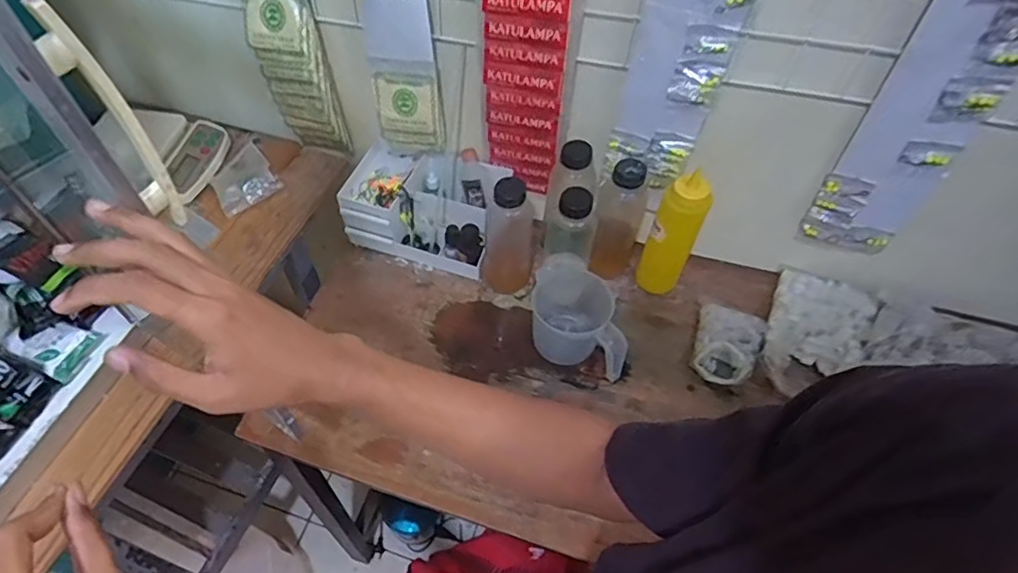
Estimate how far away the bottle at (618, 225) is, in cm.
82.0
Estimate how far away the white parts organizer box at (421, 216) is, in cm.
90.3
